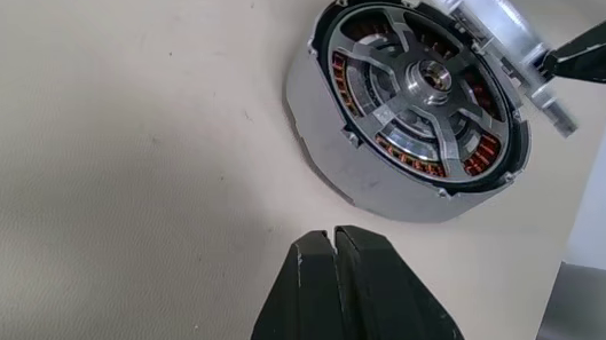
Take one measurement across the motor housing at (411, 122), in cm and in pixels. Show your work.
Real size ≈ 8.3 cm
Opposite edges: (318, 18), (482, 201)
Size in the image = sqrt((482 - 318)^2 + (201 - 18)^2) = 246 px
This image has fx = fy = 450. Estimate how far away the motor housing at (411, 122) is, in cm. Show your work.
Distance = focal length * real size / size in the image = 450 * 8.3 / 246 = 15.2 cm
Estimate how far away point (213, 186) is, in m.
0.132
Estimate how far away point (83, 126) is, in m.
0.122
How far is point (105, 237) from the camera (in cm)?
11.4
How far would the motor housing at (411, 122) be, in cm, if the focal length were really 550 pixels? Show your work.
Distance = focal length * real size / size in the image = 550 * 8.3 / 246 = 18.6 cm
